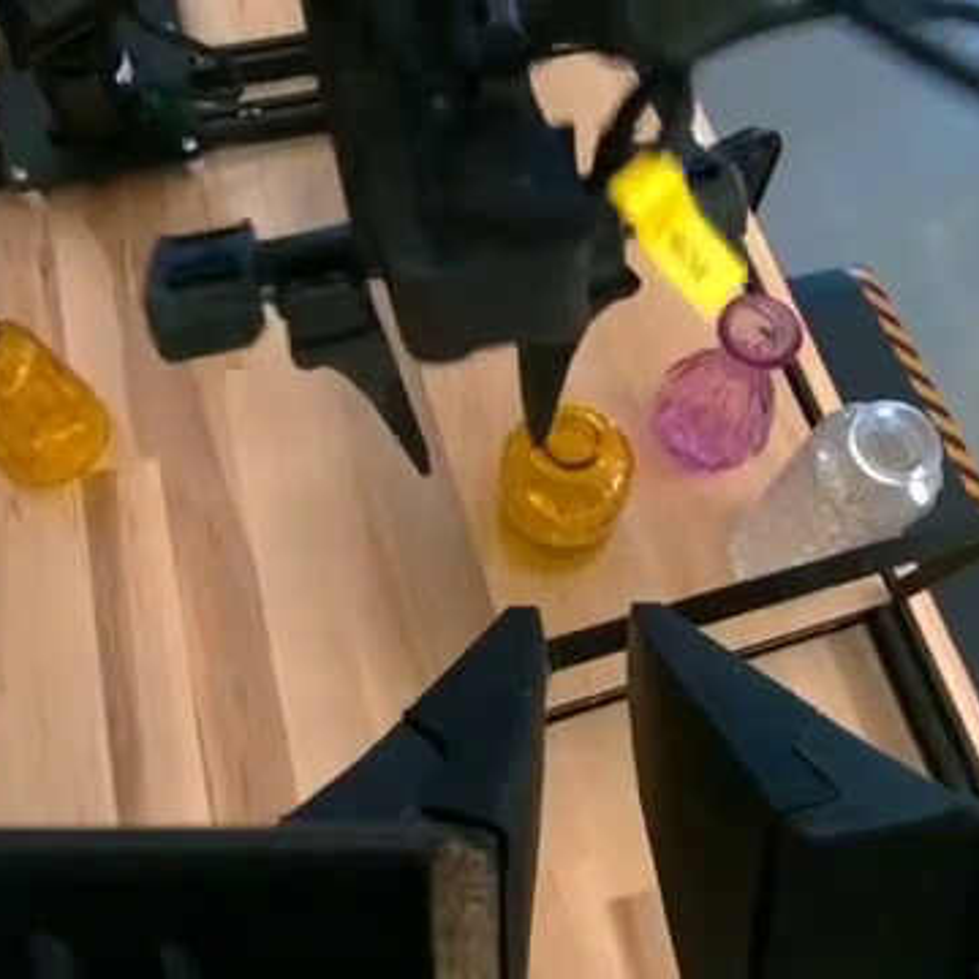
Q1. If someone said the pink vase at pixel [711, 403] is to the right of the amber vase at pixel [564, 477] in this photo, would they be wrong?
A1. no

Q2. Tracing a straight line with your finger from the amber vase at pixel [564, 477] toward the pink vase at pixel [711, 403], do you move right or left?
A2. right

